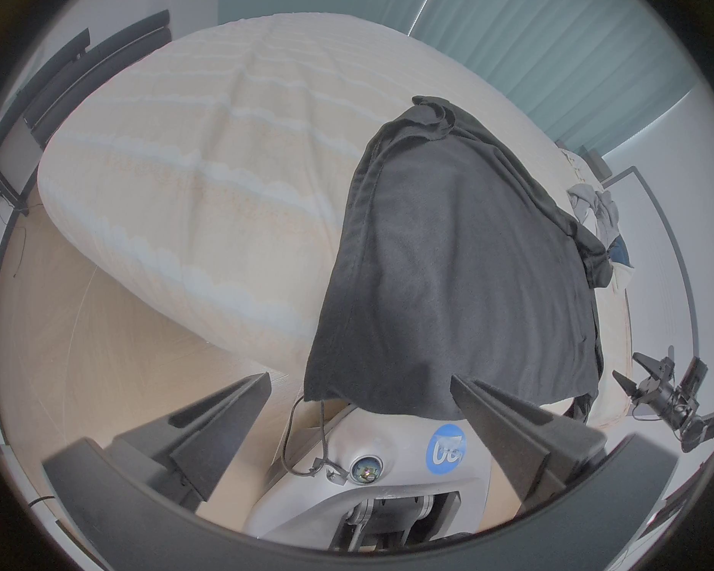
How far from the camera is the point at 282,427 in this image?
0.424 meters

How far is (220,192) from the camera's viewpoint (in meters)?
0.110

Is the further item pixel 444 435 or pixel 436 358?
pixel 444 435

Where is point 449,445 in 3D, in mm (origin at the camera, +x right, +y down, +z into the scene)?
(157, 275, 262)

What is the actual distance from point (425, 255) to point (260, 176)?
0.431ft

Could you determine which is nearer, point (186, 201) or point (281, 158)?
point (186, 201)

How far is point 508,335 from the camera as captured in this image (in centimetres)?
14.5

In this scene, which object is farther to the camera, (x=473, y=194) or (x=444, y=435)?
(x=444, y=435)

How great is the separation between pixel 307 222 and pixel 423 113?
0.686 feet

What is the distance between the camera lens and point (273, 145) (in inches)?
5.12

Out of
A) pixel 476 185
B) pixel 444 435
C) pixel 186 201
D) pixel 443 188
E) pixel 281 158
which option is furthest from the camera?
pixel 444 435

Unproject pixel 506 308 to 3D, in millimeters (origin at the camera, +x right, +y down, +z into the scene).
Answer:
(134, 21, 151)

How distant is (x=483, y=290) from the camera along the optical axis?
14.7 centimetres

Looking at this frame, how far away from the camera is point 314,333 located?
0.113 metres

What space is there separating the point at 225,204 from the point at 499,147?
0.355 m

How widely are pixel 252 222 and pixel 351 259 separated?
0.067 m

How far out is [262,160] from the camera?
0.408ft

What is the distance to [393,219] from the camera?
0.134 m

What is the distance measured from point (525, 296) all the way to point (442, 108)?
249mm

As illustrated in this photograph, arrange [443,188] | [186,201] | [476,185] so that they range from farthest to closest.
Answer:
[476,185] > [443,188] > [186,201]

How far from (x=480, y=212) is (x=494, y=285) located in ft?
0.254

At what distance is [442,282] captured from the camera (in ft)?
0.446

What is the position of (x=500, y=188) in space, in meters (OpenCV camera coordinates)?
(0.187, -0.127, 0.206)
